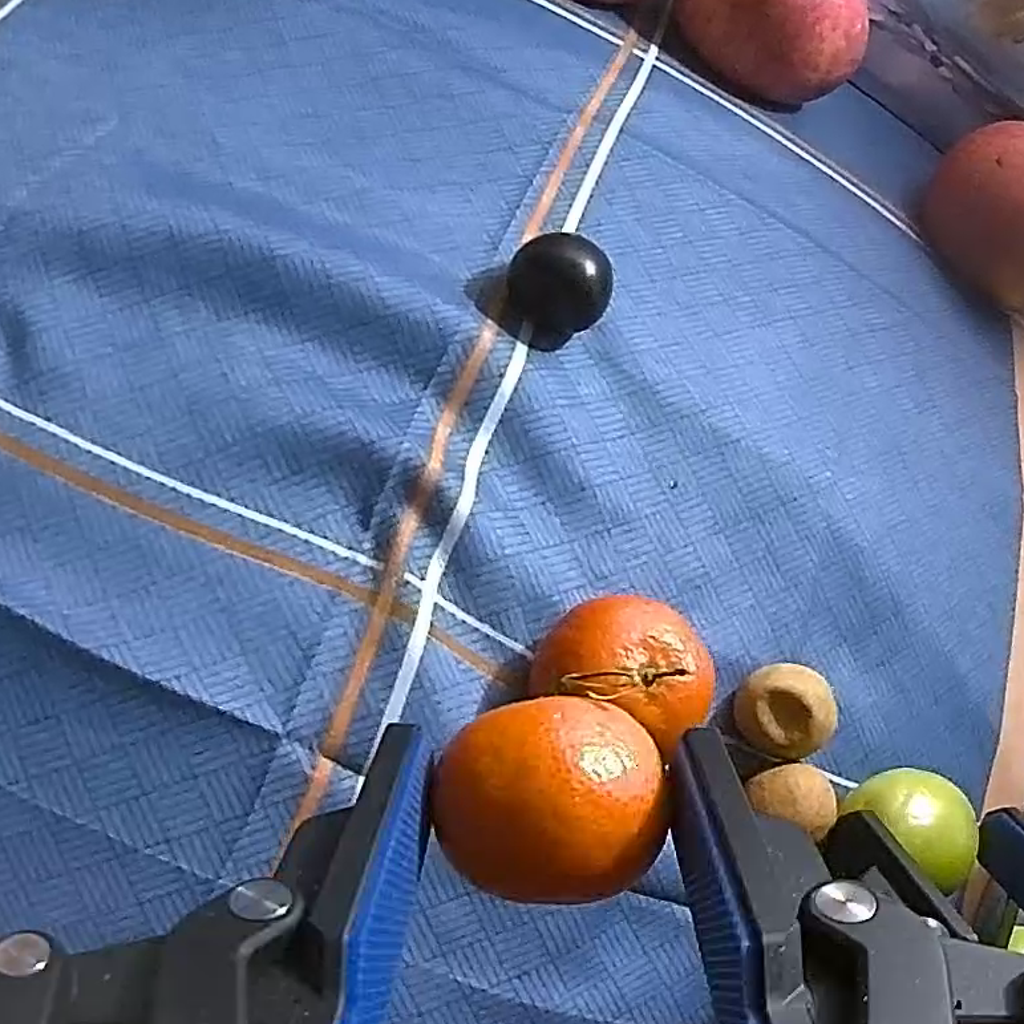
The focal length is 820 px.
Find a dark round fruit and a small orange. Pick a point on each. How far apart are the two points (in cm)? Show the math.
Dark round fruit: pixel (561, 282), depth ≈ 20.2 cm
Small orange: pixel (553, 792), depth ≈ 10.7 cm
Gap across the image ≈ 9.9 cm
Depth gap = 20.2 - 10.7 = 9.5 cm
Distance = √(gap across the image² + depth gap²) = √(9.9² + 9.5²) = 13.7 cm
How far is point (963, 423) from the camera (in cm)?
27.0
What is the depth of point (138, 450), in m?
0.165
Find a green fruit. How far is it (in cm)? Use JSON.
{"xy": [929, 816], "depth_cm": 18.3}
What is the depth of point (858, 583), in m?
0.227
